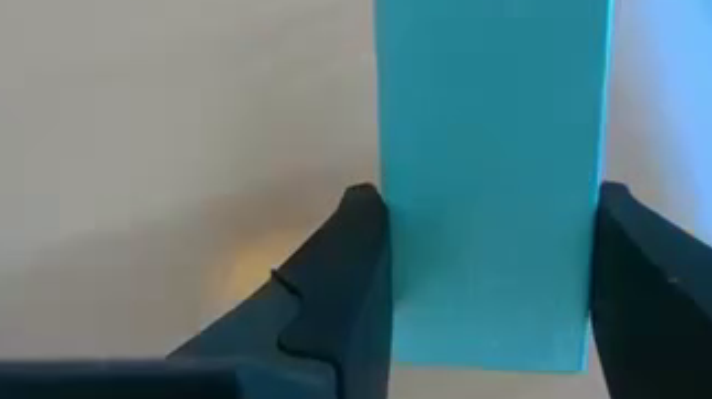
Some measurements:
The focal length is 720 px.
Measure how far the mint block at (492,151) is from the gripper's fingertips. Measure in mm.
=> Something like 20 mm.
